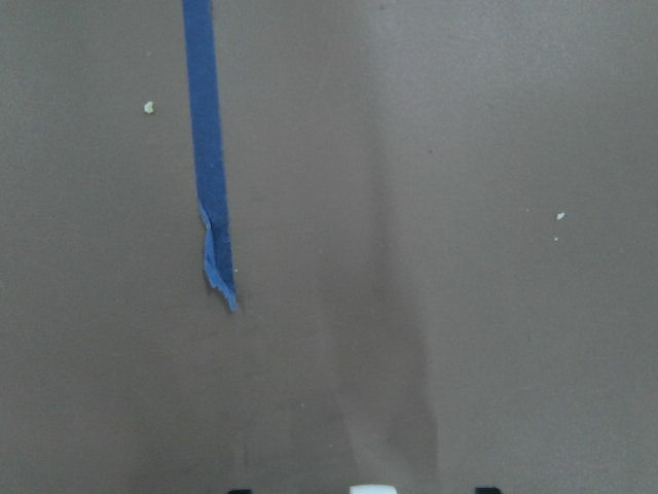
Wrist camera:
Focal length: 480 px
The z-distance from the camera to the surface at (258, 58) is 16.1 centimetres.
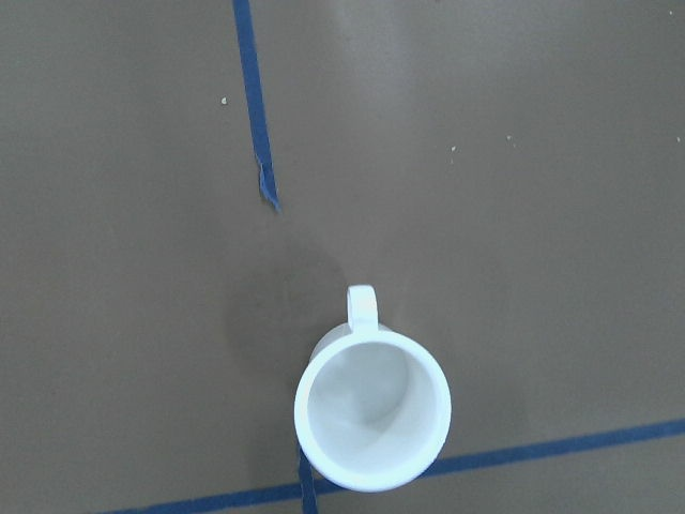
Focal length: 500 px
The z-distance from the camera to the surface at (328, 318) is 30.8 centimetres.
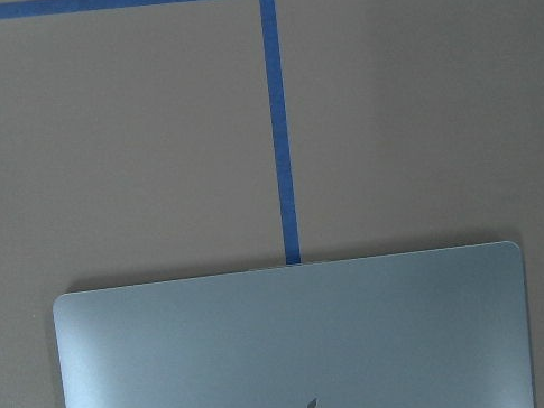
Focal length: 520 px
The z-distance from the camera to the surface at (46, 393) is 33.7 centimetres.
